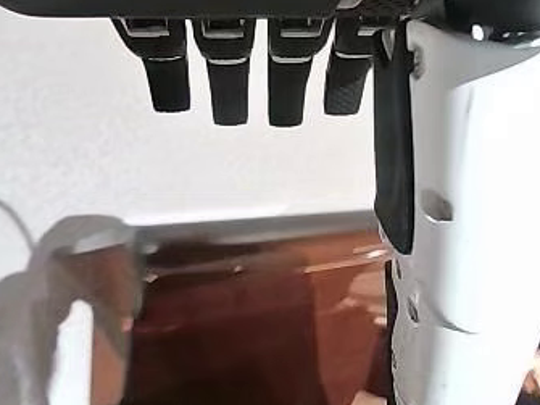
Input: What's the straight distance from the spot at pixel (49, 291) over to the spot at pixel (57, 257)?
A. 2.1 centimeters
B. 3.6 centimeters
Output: B. 3.6 centimeters
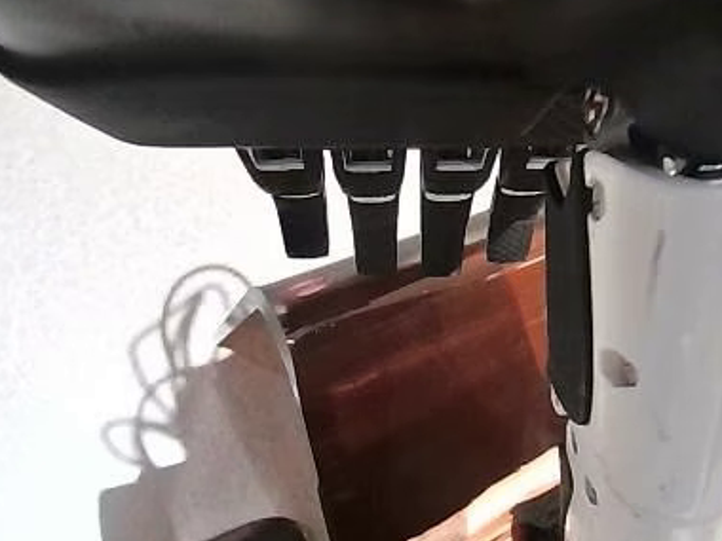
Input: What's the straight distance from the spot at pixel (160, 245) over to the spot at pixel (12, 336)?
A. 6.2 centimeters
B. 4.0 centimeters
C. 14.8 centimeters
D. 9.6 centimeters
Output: C. 14.8 centimeters
